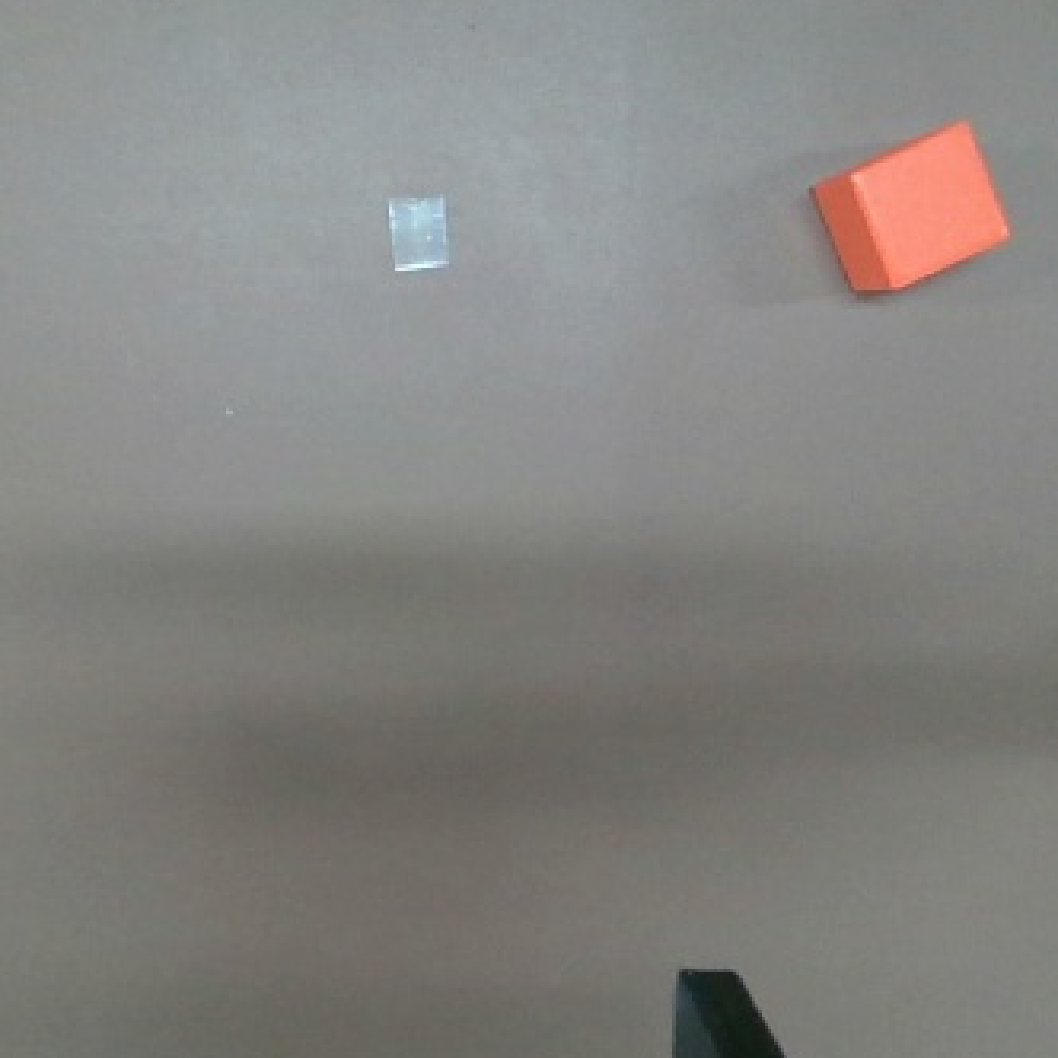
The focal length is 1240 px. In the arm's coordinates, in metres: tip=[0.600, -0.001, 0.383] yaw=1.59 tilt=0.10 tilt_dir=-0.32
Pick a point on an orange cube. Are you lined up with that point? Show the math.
Orange cube: at (916, 211)
Where the gripper would land: (399, 507)
Gap right in the image ≈ 0.203 m
Gap up in the image ≈ 0.121 m
Image right, in the arm's axes = (cos(yaw), sin(yaw)) = (cos(1.59), sin(1.59)) = (-0.019, 1.000)
Image up, in the arm's axes = (-sin(yaw), cos(yaw)) = (-1.000, -0.019)
Move = gap right · image right + gap up · image up = 0.203 · (-0.019, 1.000) + 0.121 · (-1.000, -0.019) = (-0.125, 0.201) m
New position = tip + move = (0.600, -0.001) + (-0.125, 0.201) = (0.475, 0.200) m
Distance to move = √((-0.125)² + 0.201²) = 0.237 m
Lined up (within 0.02 m)? 0.237 ≥ 0.02, so no
